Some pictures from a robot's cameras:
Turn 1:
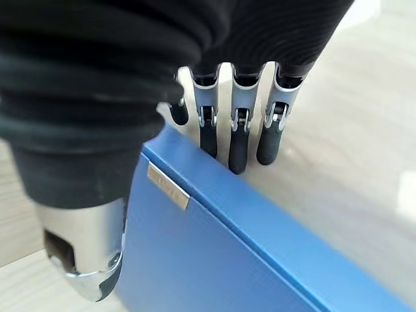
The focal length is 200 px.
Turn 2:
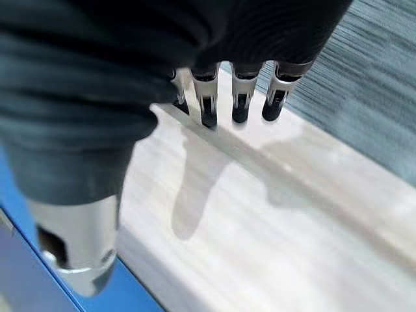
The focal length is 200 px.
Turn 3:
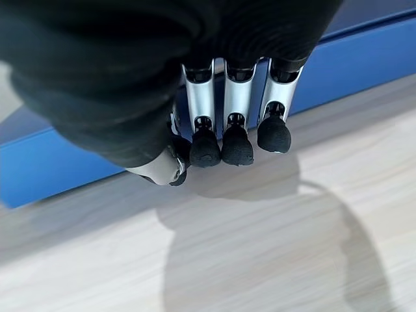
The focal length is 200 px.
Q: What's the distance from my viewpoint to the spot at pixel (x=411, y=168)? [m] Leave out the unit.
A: 0.140
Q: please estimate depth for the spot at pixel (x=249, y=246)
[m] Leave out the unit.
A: 0.128
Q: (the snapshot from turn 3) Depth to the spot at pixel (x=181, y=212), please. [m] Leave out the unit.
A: 0.160
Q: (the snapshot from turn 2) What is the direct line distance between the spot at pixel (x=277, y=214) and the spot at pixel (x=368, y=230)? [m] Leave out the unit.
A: 0.048
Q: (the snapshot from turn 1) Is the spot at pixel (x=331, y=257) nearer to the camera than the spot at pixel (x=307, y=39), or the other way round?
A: spot at pixel (x=307, y=39)
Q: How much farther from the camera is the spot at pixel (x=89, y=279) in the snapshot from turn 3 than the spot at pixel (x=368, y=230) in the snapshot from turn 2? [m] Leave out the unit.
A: 0.034
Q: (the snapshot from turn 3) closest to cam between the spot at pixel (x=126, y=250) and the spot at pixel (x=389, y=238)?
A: spot at pixel (x=389, y=238)
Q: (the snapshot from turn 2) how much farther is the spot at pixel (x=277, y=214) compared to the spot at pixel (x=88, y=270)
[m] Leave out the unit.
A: 0.023
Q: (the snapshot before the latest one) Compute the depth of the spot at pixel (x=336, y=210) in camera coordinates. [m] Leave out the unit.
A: 0.108
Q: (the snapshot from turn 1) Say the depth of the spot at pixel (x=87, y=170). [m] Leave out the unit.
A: 0.053
